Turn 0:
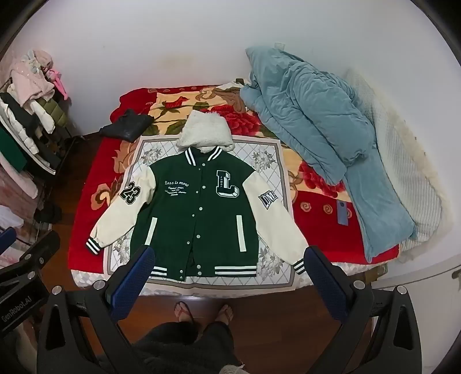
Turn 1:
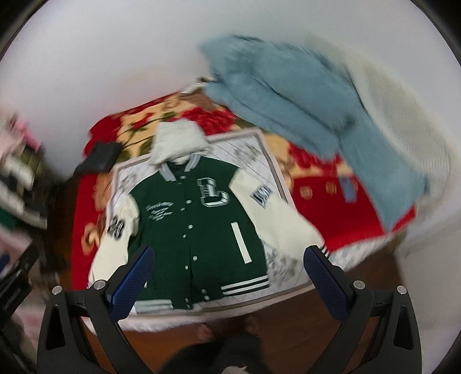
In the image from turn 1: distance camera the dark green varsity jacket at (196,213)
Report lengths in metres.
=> 0.741 meters
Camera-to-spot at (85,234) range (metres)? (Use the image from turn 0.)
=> 0.705 meters
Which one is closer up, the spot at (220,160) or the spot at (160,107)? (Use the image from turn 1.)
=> The spot at (220,160)
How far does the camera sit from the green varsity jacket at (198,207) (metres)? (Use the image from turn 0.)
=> 0.828 meters
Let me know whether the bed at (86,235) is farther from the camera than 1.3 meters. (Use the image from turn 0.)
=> No
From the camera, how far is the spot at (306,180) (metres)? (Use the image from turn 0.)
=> 0.933 meters
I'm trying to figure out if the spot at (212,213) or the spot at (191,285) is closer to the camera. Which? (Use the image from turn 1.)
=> The spot at (191,285)
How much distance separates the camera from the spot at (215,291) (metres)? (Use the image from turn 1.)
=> 0.573 meters
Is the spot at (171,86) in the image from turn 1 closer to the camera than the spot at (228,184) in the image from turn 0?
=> No
